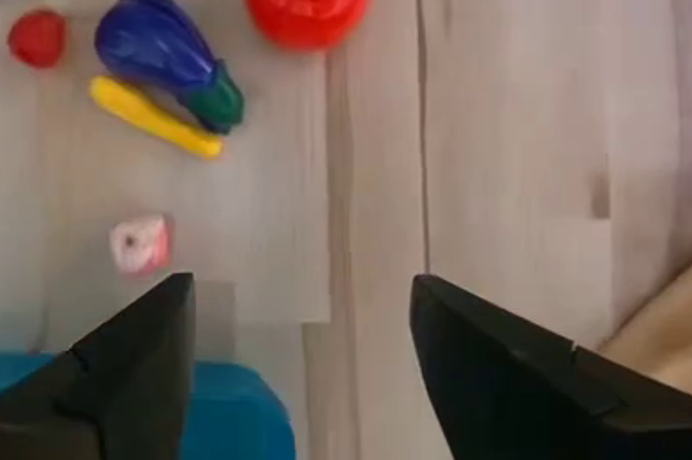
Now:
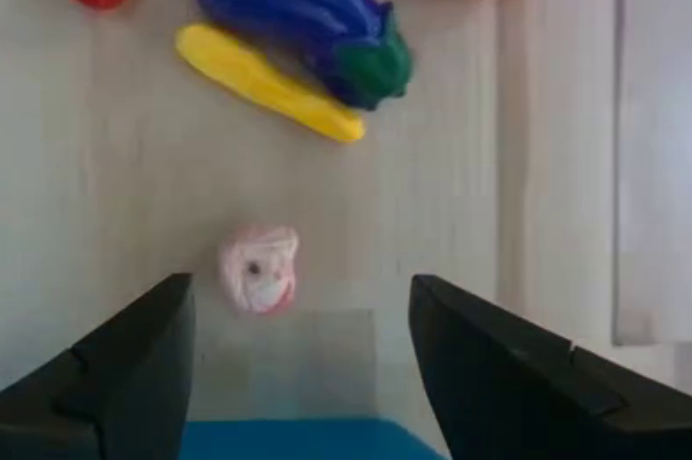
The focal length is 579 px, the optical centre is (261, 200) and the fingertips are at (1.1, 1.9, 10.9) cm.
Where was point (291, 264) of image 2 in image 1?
[156, 238]
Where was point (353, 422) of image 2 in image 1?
[217, 367]
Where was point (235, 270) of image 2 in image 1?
[117, 242]
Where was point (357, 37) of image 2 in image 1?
[200, 83]
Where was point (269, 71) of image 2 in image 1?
[149, 107]
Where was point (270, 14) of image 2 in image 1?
[145, 68]
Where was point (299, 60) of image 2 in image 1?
[172, 100]
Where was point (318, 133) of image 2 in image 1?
[185, 150]
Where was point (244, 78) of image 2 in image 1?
[132, 112]
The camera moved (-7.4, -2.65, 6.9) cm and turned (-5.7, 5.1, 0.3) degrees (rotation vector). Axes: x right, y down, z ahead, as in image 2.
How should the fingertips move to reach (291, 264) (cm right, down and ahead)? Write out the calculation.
Match in image 1: (156, 238)
Lens distortion: small
With the camera's turn undone = (156, 238) rotated by (5.7, -5.1, -0.3) degrees = (102, 181)
Parallax in x = 102 − 291 = -189 px
Pixels from centre = 102 − 261 = -159 px
Depth = (focal length × move right − pixels from centre × move ahead) / parallax = (579 × (-7.4) − (-159) × 6.9) / (-189) = (-4284.6 − (-1097.1)) / (-189) = -3187.5 / (-189) = 16.9 cm
Right of the camera = (x − centre x) × depth / focal length = (291 − 261) × 16.9 / 579 = 0.9 cm
Down from the camera = (y − centre y) × depth / focal length = (264 − 200) × 16.9 / 579 = 1.9 cm
From the fingertips = (right, down, depth) − fingertips = (0.9, 1.9, 16.9) − (1.1, 1.9, 10.9) = (-0.2, 0.0, 6.0) cm
Between the fingers? no
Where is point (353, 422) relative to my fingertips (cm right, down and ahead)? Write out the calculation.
Match in image 1: (217, 367)
Lens distortion: small
With the camera's turn undone = (217, 367) rotated by (5.7, -5.1, -0.3) degrees = (167, 308)
Parallax in x = 167 − 353 = -186 px
Pixels from centre = 167 − 261 = -94 px
Depth = (focal length × move right − pixels from centre × move ahead) / parallax = (579 × (-7.4) − (-94) × 6.9) / (-186) = (-4284.6 − (-648.6)) / (-186) = -3636 / (-186) = 19.5 cm
Right of the camera = (x − centre x) × depth / focal length = (353 − 261) × 19.5 / 579 = 3.1 cm
Down from the camera = (y − centre y) × depth / focal length = (422 − 200) × 19.5 / 579 = 7.5 cm
From the fingertips = (right, down, depth) − fingertips = (3.1, 7.5, 19.5) − (1.1, 1.9, 10.9) = (2.0, 5.6, 8.6) cm
Between the fingers? no
